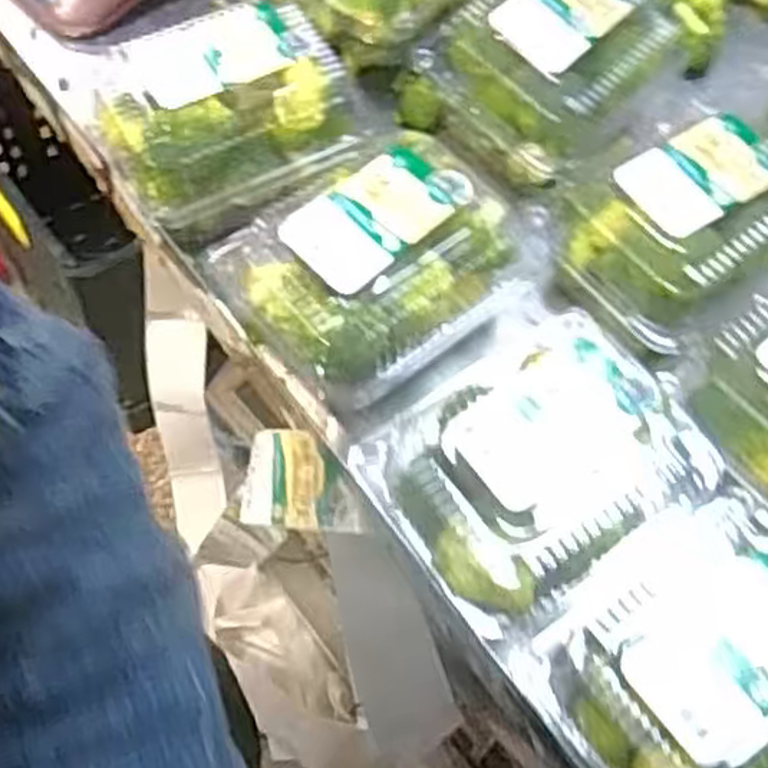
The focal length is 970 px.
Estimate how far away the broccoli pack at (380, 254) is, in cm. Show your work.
Opposite edges: (251, 340), (489, 183)
True size ≈ 17.9 cm
Size in the image = sqrt((489 - 251)^2 + (340 - 183)^2) = 285 px
Depth = focal length * true size / size in the image = 970 * 17.9 / 285 = 60.9 cm
